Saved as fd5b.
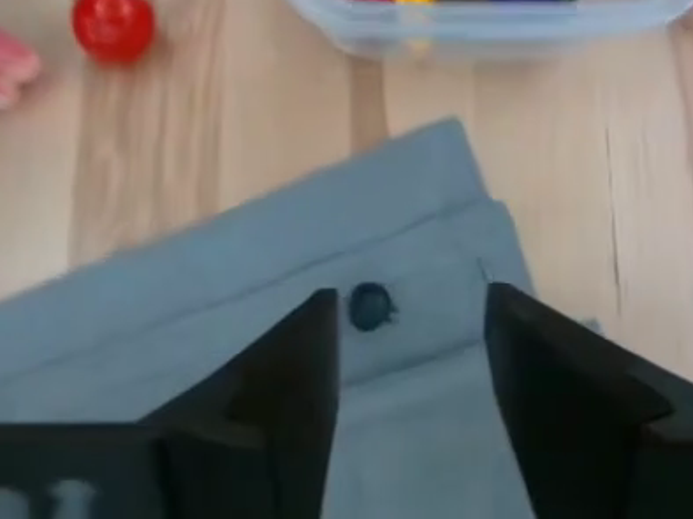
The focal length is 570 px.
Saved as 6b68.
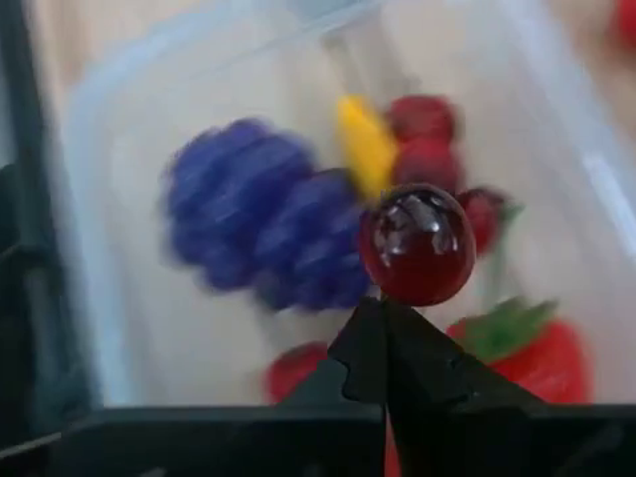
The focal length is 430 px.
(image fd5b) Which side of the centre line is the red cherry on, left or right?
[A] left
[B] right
A

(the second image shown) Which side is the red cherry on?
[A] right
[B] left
A

